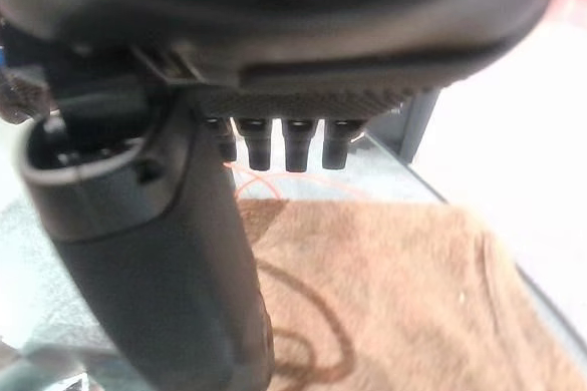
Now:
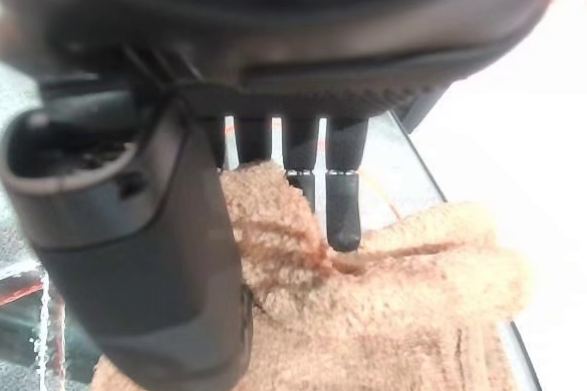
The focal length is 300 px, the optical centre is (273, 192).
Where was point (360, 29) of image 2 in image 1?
on the gripper
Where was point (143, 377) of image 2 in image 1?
on the gripper
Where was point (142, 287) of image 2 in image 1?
on the gripper
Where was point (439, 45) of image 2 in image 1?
on the gripper
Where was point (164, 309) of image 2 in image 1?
on the gripper
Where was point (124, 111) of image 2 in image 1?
on the gripper
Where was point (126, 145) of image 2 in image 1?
on the gripper
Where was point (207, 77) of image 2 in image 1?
on the gripper
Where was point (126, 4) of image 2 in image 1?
on the gripper
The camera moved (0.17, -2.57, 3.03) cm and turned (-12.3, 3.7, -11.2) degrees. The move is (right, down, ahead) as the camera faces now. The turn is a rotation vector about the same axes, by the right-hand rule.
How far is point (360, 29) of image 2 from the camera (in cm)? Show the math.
Same point in image 1: it moves with the camera, so can't triangulate
Depth ≈ 4.6 cm
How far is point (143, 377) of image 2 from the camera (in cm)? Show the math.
Same point in image 1: it moves with the camera, so can't triangulate
Depth ≈ 6.5 cm
